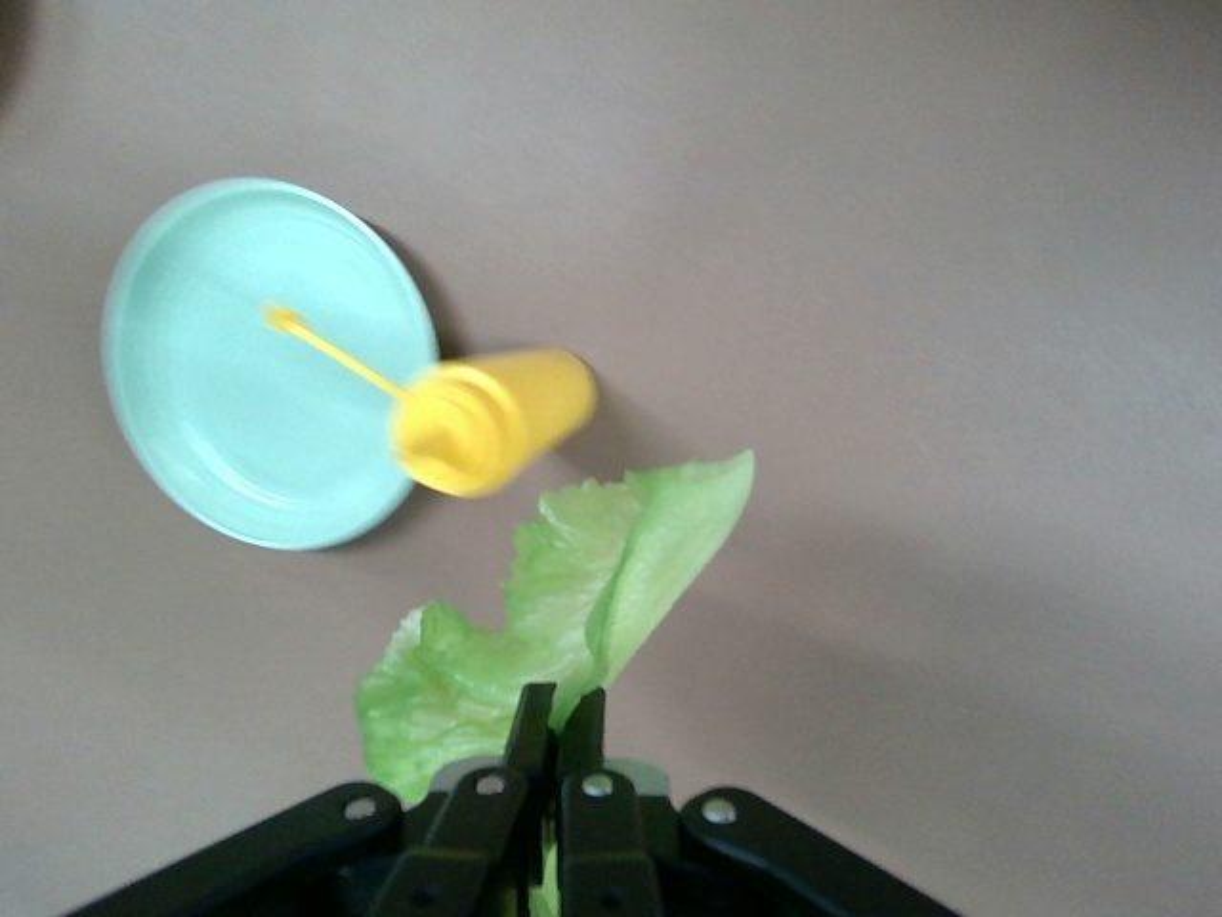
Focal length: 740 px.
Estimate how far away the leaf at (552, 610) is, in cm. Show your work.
True span ≈ 11.6 cm
Edges: (371, 771), (718, 463)
Span in pixels = √((718 - 371)² + (771 - 463)²) = 464 px
Distance from the camera = focal length × true span / span in pixels = 740 × 11.6 / 464 = 18.5 cm
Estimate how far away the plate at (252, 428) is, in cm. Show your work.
True span ≈ 19.8 cm
Edges: (231, 533), (299, 188)
Span in pixels = √((299 - 231)² + (533 - 188)²) = 352 px
Distance from the camera = focal length × true span / span in pixels = 740 × 19.8 / 352 = 41.6 cm
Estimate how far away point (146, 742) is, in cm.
50.0
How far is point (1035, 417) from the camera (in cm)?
35.4
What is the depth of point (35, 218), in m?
0.440
